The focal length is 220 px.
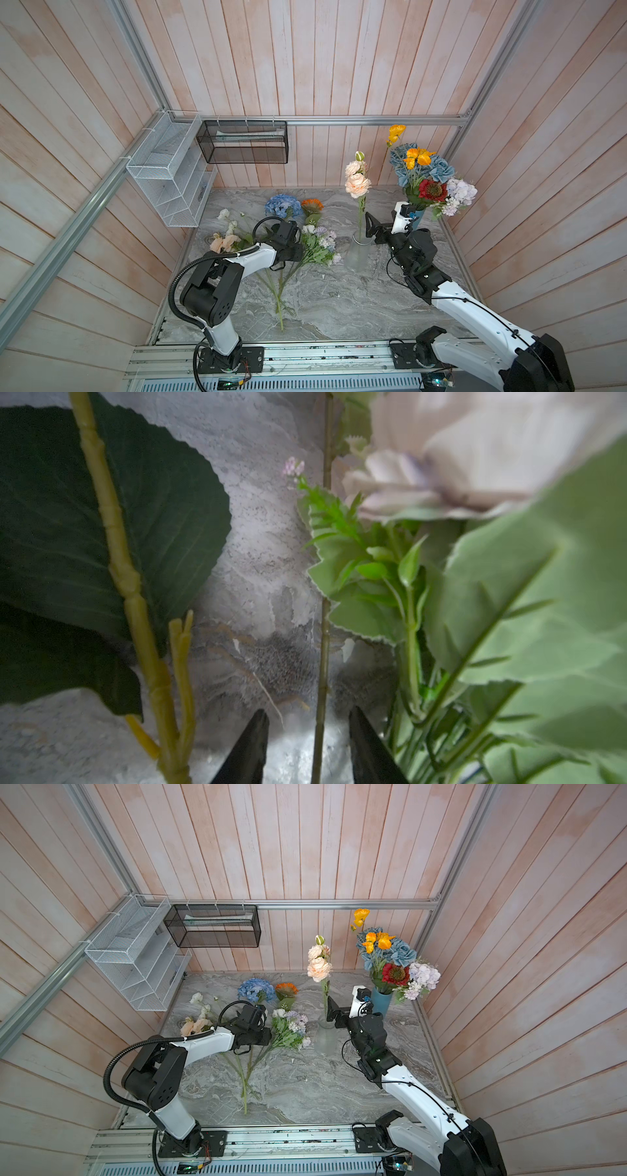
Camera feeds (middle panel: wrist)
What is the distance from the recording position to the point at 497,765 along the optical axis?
0.301ft

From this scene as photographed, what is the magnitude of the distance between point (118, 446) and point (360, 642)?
0.150m

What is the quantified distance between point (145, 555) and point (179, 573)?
0.58 inches

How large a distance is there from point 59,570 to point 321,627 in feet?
0.370

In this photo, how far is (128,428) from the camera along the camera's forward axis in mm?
106

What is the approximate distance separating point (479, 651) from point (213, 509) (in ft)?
0.416

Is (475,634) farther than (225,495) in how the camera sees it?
No

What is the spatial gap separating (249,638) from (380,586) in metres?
0.074

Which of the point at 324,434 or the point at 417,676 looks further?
the point at 324,434

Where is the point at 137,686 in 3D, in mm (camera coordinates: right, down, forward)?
(-79, 40, 102)

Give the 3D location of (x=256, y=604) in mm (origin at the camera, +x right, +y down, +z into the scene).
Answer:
(-28, 5, 121)

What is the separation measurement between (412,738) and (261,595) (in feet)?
0.308

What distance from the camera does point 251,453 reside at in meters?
0.126

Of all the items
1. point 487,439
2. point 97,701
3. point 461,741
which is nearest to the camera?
point 487,439

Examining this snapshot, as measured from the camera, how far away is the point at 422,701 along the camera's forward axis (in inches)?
3.17

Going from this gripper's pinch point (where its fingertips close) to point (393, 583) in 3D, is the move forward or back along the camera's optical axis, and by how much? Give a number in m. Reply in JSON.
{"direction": "back", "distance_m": 0.020}

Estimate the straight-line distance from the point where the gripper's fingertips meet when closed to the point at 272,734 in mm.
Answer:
34

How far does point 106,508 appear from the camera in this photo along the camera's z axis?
0.293 feet

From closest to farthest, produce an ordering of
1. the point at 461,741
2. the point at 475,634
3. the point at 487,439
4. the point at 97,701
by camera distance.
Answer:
1. the point at 487,439
2. the point at 475,634
3. the point at 461,741
4. the point at 97,701

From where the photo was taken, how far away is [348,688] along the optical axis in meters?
0.126

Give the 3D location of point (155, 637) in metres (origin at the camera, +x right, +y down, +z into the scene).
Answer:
(-0.064, 0.017, 0.093)

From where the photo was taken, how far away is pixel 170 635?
9.5cm

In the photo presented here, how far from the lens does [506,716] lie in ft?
0.228

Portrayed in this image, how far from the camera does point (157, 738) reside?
0.108m

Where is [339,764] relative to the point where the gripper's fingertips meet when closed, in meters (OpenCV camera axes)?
(0.019, 0.037, 0.028)

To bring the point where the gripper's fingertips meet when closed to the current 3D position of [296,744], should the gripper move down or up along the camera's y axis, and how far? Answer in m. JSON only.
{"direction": "down", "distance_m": 0.025}

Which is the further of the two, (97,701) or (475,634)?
(97,701)
